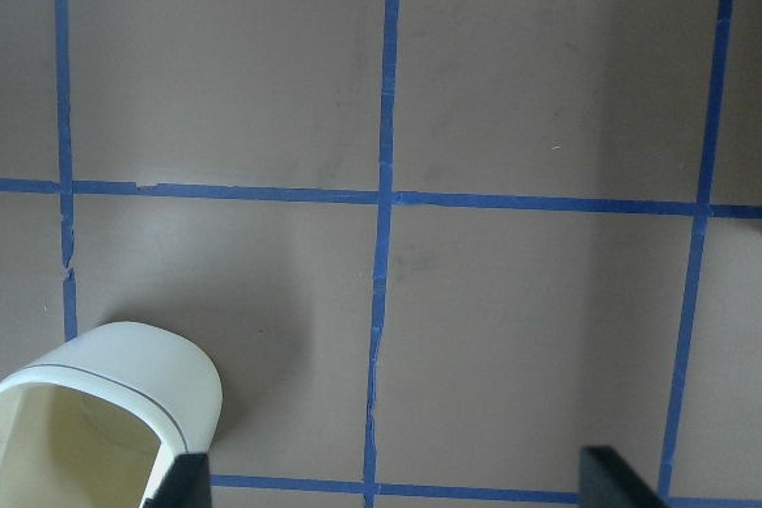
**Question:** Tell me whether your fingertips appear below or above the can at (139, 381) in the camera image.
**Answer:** below

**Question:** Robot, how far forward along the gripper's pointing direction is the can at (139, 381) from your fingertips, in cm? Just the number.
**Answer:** 20.7

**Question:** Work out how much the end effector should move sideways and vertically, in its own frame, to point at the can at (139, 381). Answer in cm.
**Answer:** left by 13.9, down by 4.5

